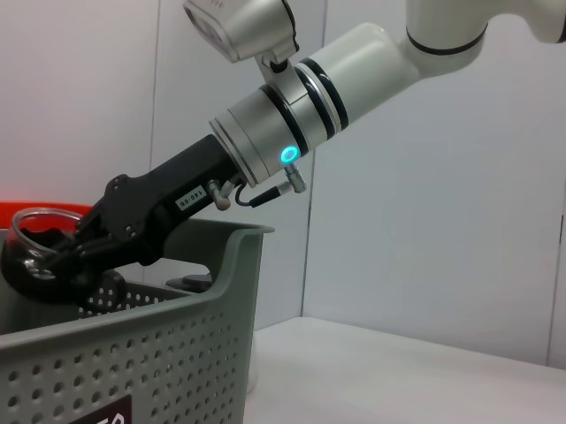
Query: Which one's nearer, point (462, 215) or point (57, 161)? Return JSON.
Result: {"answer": "point (57, 161)"}
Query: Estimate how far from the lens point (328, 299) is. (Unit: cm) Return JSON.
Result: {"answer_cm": 92.3}
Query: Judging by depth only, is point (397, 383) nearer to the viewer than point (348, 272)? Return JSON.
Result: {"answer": true}
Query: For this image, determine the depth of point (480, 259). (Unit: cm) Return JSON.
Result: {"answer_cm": 80.6}
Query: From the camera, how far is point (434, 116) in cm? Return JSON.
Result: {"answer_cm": 82.6}
